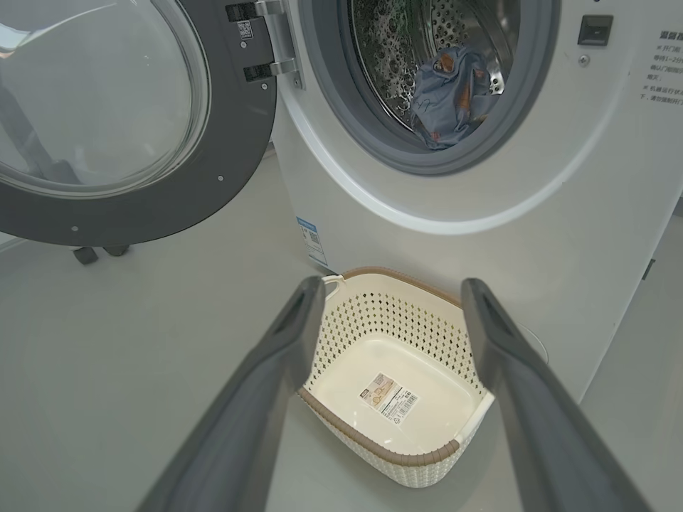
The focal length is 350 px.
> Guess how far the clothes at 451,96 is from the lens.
Approx. 42.5 cm
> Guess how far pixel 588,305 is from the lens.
Approx. 34.8 cm
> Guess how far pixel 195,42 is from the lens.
Approx. 42.5 cm
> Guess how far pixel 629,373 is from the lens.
Approx. 48.9 cm
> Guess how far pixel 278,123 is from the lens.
Approx. 57.3 cm
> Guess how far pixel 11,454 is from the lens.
Approx. 54.9 cm
